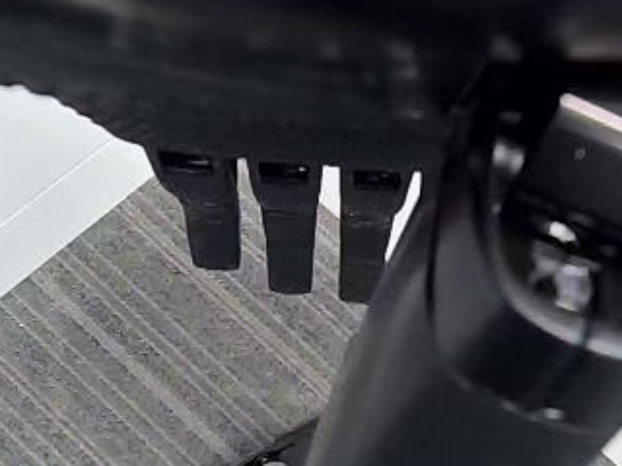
Of the surface at <310, 80> and the surface at <100, 461>, the more remote from the camera is the surface at <100, 461>.
The camera is separated from the surface at <191, 146> by 8.6 cm.
The range from the camera to the surface at <298, 266> is 16.4 cm.
From the surface at <100, 461> to the surface at <187, 288> it is 20.1 cm.
Of the surface at <360, 447> and the surface at <191, 270>, the one in front from the camera's view is the surface at <360, 447>.
The actual distance between the surface at <360, 447> and the surface at <191, 146> is close to 4.7 cm.
